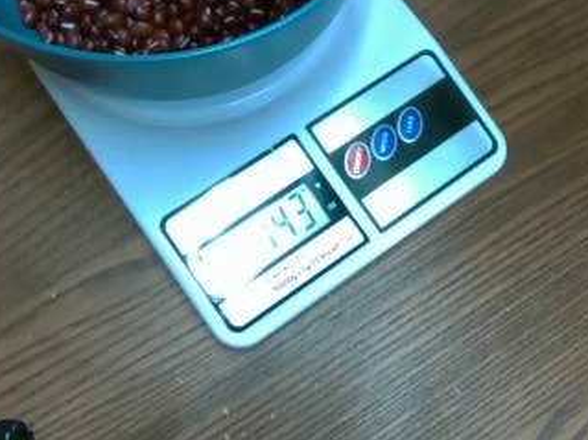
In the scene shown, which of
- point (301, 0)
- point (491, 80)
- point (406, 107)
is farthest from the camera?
point (491, 80)

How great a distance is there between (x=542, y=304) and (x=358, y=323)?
0.083 meters

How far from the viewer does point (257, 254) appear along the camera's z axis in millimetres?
245

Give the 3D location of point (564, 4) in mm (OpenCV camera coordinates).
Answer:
(137, -109, 298)

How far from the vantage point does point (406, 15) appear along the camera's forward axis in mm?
269

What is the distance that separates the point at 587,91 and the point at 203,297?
0.679 feet

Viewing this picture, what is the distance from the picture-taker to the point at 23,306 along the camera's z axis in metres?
0.255

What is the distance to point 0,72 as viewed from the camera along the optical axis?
0.931ft

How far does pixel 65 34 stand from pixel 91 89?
0.082ft

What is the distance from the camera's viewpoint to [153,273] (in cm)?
25.9

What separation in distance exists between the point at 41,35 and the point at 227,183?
88 mm

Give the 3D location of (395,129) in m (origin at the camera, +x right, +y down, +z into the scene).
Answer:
(0.044, -0.039, 0.258)

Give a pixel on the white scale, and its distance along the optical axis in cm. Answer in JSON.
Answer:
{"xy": [109, 115], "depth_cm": 24.9}

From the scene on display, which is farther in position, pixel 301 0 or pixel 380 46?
pixel 380 46

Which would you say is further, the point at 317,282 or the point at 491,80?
the point at 491,80

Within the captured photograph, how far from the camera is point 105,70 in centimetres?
18.6

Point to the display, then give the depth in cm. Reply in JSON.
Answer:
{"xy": [275, 227], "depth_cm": 24.8}

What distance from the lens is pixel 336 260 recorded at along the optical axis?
24.6 centimetres

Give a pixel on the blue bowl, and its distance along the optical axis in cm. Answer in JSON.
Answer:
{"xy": [192, 76], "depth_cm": 19.4}

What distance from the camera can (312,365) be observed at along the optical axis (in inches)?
9.82
